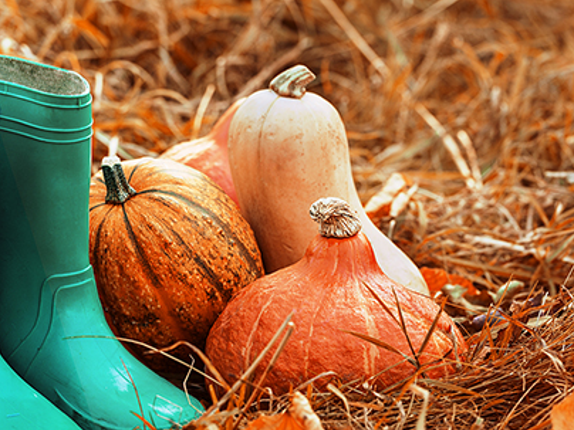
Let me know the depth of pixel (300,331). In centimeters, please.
77.5
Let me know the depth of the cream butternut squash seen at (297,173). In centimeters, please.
86.1
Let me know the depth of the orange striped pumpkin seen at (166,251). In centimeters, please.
81.0
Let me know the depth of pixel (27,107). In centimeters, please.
75.7
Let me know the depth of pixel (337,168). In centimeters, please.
88.0
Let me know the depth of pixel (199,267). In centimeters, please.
82.0
